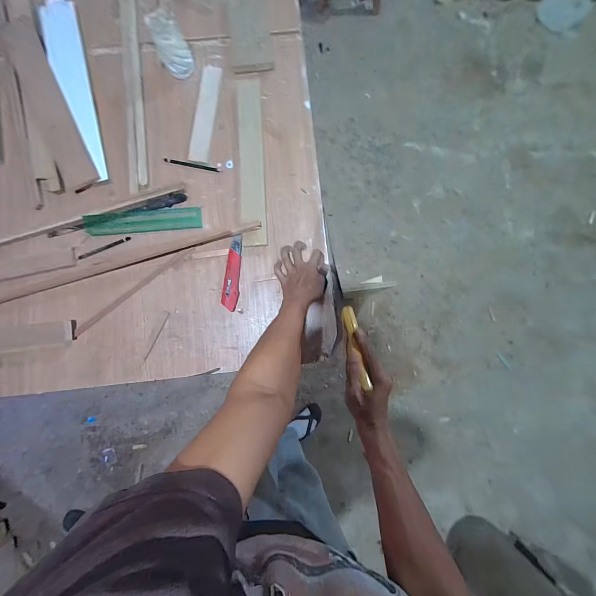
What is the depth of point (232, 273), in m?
0.583
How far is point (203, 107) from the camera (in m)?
0.627
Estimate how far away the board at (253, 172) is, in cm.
61.7
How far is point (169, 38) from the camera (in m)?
0.558
